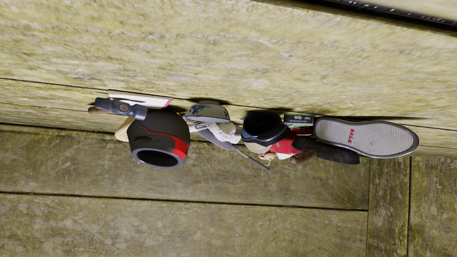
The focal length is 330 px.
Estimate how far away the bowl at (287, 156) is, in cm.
133.0
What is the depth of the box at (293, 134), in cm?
114.8
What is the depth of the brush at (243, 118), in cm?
105.0
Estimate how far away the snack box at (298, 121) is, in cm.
97.6
